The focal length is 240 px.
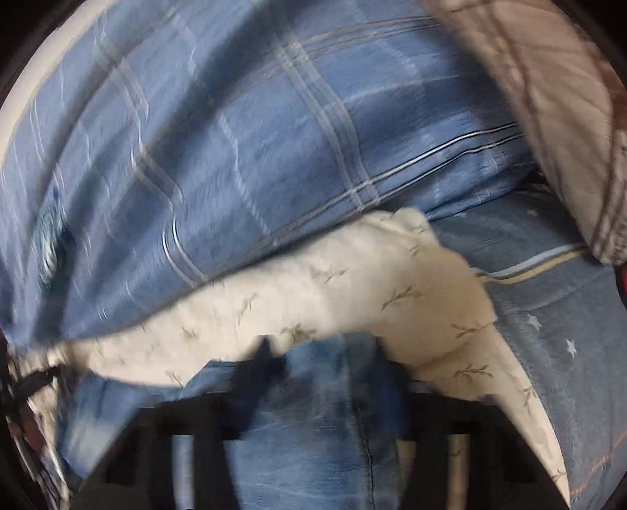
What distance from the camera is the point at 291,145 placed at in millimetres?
156

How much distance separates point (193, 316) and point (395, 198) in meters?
0.214

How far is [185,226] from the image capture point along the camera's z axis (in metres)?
0.180

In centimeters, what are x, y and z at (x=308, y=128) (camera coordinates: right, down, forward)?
(-0.7, -10.8, 15.2)

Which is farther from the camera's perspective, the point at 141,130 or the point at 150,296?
the point at 150,296

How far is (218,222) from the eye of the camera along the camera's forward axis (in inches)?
6.83

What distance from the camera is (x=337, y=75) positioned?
0.460ft

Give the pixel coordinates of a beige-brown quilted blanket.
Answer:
[549,98]

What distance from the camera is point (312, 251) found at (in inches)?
7.32

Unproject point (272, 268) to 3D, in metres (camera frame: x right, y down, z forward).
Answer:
(-0.036, -0.006, 0.191)

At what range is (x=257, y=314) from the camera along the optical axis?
17.6 cm

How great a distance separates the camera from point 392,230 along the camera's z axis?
172mm

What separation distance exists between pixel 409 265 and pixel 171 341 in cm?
23.4

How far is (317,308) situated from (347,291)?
23 mm

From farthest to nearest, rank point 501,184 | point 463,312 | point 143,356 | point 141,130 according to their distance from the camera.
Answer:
point 143,356, point 501,184, point 141,130, point 463,312

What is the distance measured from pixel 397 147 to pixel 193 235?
0.594ft

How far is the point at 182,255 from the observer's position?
7.24 inches

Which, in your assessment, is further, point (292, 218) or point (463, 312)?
point (292, 218)
